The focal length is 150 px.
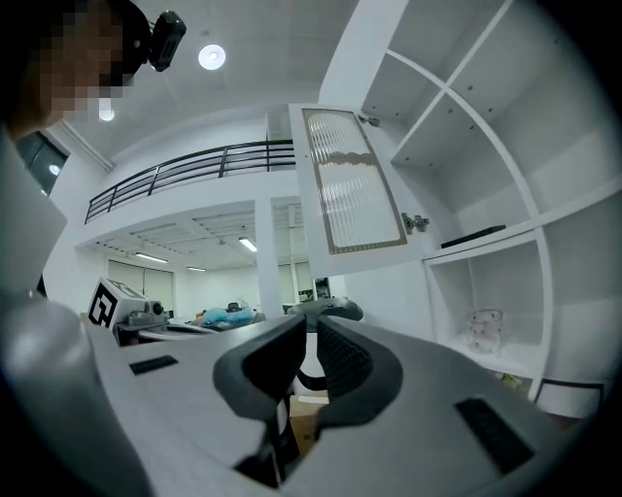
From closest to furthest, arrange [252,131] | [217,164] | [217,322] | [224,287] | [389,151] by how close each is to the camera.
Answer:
[389,151]
[217,322]
[217,164]
[252,131]
[224,287]

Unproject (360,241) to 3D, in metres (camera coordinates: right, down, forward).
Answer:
(0.111, -0.007, 0.327)

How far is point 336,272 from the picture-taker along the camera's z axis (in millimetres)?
302

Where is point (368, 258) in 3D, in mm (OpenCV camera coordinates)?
(129, 33, 317)

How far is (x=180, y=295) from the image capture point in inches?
163.36

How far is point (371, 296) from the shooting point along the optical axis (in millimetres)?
1074

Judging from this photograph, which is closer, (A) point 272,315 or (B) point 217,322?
(B) point 217,322

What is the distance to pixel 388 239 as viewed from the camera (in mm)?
336

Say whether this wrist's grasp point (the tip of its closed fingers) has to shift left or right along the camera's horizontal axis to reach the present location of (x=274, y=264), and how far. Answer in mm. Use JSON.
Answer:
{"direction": "left", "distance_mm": 416}

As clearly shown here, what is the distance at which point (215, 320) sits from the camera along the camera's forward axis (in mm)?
711

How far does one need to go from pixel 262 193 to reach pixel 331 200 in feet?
5.679

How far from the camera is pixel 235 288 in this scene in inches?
181.54

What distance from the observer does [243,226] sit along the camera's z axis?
2.947 metres

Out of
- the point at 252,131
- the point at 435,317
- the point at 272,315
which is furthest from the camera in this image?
the point at 252,131

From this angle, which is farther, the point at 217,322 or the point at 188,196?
the point at 188,196

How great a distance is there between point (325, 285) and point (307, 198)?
632.1cm

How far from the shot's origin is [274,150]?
2275 mm

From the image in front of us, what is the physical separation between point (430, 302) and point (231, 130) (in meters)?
3.890

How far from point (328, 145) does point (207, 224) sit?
9.925ft

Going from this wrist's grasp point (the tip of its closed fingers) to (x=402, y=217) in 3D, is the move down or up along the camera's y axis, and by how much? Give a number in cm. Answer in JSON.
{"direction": "up", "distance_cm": 12.4}

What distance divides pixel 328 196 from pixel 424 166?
1.336 feet

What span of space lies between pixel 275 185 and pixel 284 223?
1045 millimetres

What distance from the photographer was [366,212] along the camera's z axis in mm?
349

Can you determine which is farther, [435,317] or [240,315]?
[240,315]

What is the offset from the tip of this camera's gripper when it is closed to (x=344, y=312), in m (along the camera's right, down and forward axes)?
(0.218, 0.382, 0.767)

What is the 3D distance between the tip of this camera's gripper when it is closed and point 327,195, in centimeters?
30.1

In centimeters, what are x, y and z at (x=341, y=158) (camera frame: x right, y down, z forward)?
(8.8, -25.0, 38.8)
